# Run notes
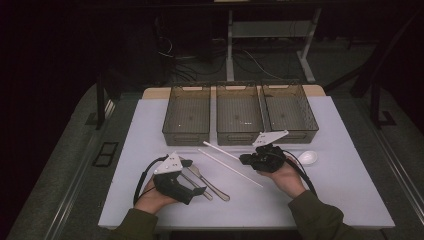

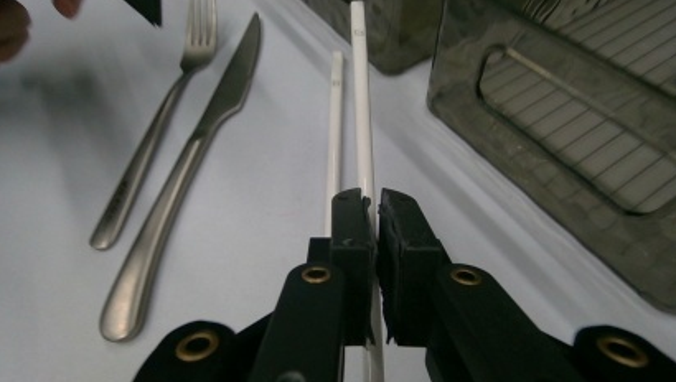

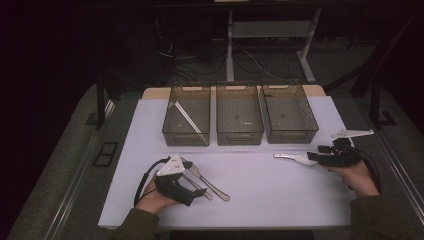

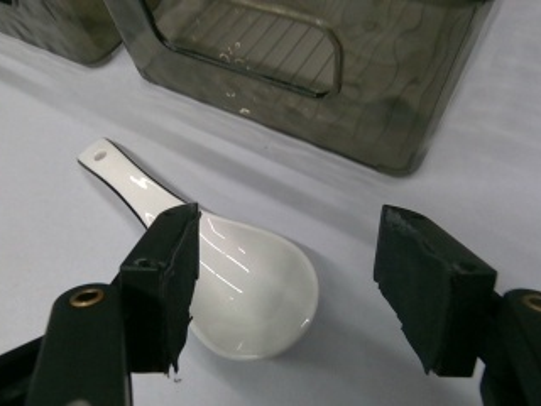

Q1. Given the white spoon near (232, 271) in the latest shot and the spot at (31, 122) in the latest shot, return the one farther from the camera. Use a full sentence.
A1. Depth comparison of the white spoon near (232, 271) in the latest shot and the spot at (31, 122) in the latest shot: the farther is the spot at (31, 122) in the latest shot.

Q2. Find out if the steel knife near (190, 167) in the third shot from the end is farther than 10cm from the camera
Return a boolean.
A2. True

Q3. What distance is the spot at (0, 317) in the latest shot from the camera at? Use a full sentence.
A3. Measured from the camera, the spot at (0, 317) in the latest shot is 13.8cm away.

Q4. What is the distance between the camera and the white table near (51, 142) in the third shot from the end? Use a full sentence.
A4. Seen from the camera, the white table near (51, 142) in the third shot from the end lies at a depth of 21.9cm.

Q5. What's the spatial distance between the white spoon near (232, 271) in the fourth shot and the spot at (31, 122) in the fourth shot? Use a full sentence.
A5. The distance from the white spoon near (232, 271) in the fourth shot to the spot at (31, 122) in the fourth shot is 14.0cm.

